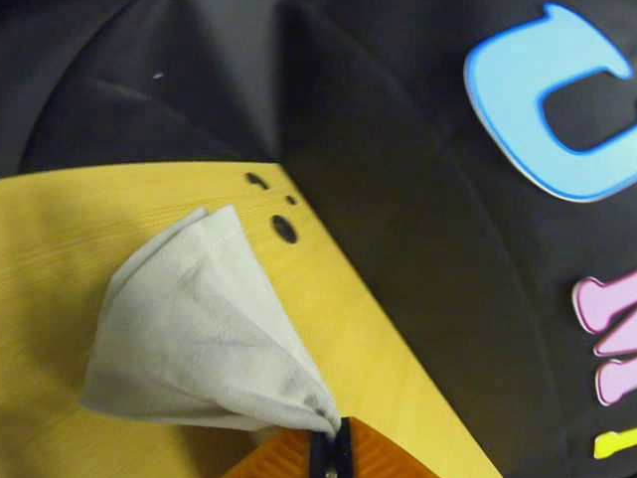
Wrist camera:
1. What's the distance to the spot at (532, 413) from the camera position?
426 mm
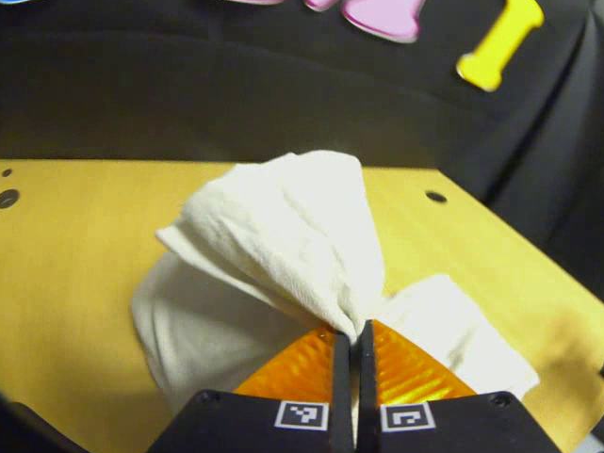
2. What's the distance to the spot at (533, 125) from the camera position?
673 mm
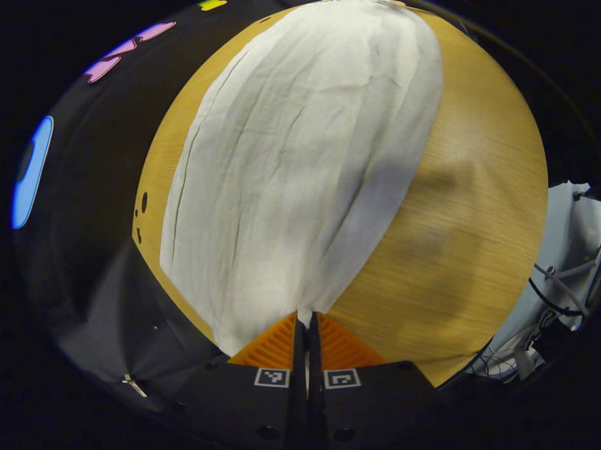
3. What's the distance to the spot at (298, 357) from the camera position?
84 mm
